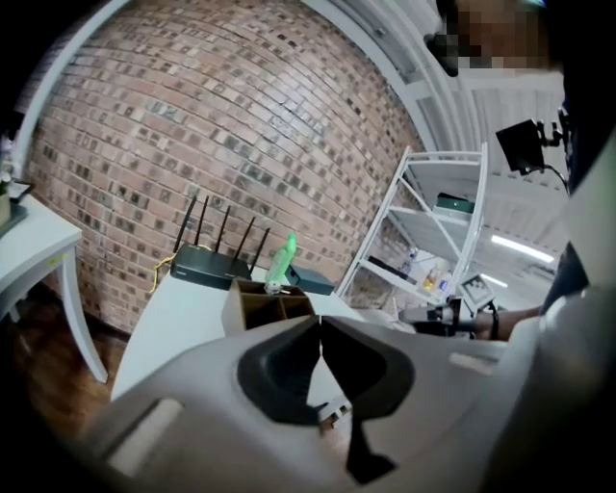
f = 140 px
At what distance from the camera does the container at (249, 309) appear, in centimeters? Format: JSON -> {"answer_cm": 27.6}
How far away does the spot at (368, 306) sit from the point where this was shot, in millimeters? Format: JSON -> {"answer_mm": 1347}
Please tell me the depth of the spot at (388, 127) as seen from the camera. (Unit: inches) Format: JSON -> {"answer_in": 31.2}
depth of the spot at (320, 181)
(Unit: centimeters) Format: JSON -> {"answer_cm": 70.7}
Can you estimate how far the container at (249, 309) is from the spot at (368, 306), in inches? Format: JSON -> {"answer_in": 53.9}
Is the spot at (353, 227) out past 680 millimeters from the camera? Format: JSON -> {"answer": true}
